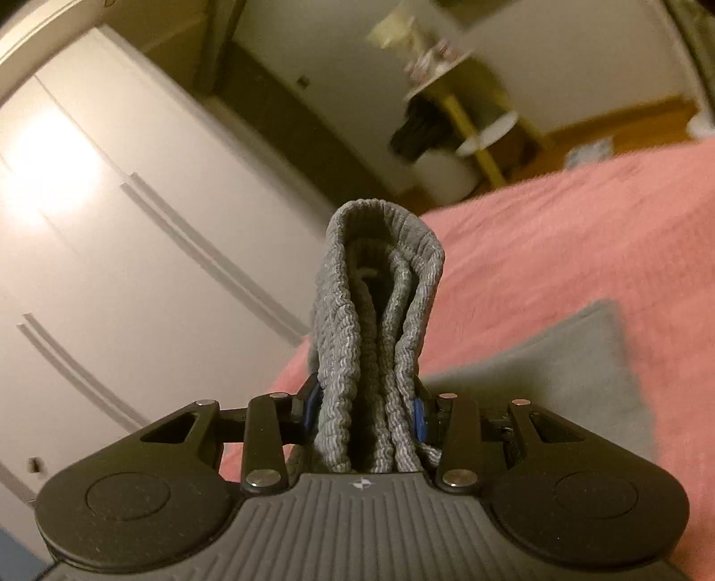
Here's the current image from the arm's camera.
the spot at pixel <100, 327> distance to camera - 104.3 centimetres
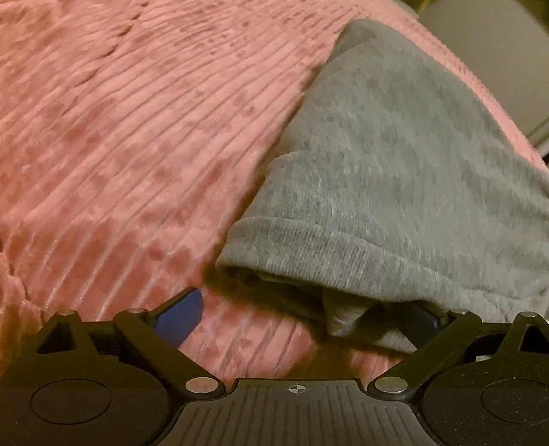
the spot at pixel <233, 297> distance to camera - 16.5 centimetres
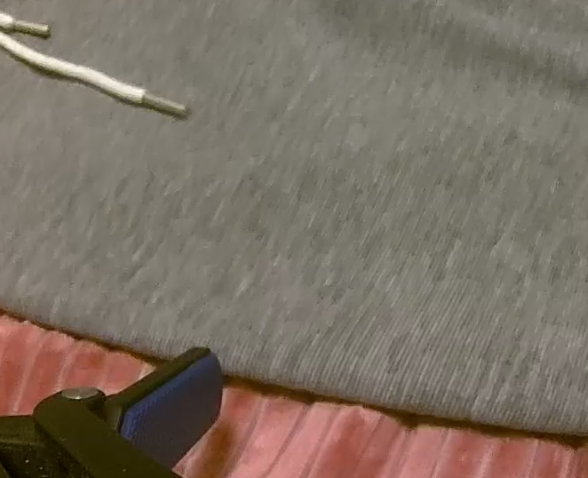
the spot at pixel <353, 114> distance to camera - 21.6 centimetres
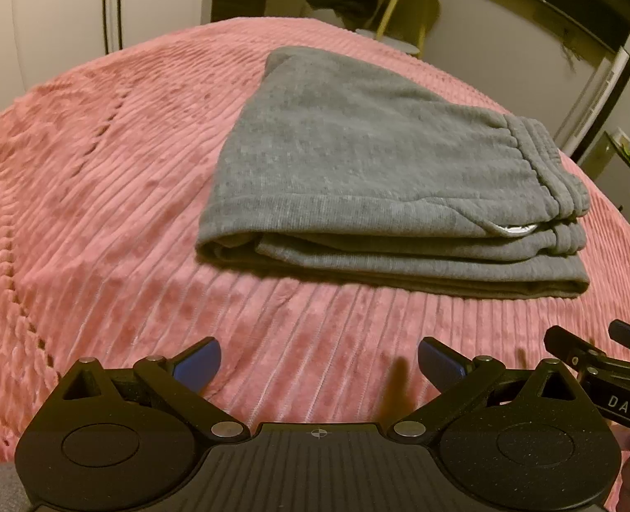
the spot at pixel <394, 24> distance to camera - 144.0 centimetres
